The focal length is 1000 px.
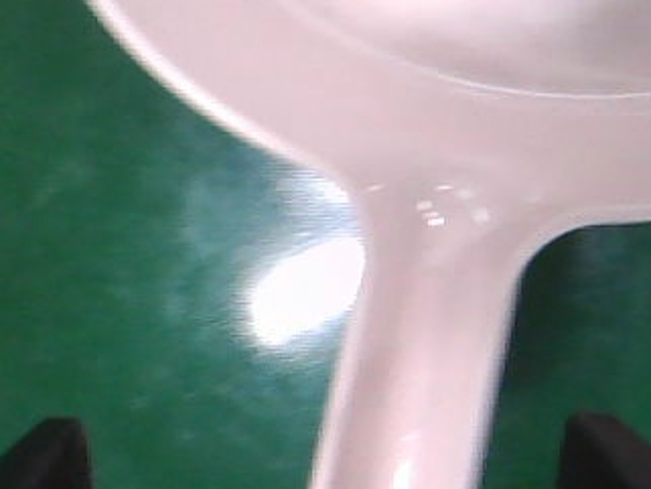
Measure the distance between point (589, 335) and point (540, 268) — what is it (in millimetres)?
21

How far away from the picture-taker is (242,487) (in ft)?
0.949

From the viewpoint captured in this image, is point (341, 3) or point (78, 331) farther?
point (78, 331)

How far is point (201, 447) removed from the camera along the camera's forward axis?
29.1 cm

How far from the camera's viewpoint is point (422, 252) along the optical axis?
0.180m

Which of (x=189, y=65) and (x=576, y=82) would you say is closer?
(x=189, y=65)

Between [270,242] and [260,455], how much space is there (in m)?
0.062

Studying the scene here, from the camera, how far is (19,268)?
0.298m

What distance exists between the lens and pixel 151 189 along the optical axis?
277 mm

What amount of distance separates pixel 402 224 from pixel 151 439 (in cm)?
14.6

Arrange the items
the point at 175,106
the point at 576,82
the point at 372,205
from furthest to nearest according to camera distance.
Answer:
the point at 175,106 → the point at 576,82 → the point at 372,205

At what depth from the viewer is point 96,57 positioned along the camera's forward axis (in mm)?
272

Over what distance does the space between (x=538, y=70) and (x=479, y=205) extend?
6.3cm

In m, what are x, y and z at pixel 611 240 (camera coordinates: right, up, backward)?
(0.069, 0.001, -0.241)

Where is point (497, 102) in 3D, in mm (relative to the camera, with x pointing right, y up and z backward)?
(36, 29, -208)

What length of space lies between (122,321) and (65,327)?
0.019 m

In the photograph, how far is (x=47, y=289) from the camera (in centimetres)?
29.6

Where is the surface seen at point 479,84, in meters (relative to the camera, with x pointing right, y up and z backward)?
(0.035, 0.036, -0.226)

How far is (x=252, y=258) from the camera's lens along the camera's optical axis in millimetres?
271

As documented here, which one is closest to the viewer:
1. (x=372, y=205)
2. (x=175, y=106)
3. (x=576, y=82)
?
(x=372, y=205)

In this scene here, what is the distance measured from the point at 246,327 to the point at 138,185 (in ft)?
0.162

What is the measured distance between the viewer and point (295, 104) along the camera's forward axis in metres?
0.199
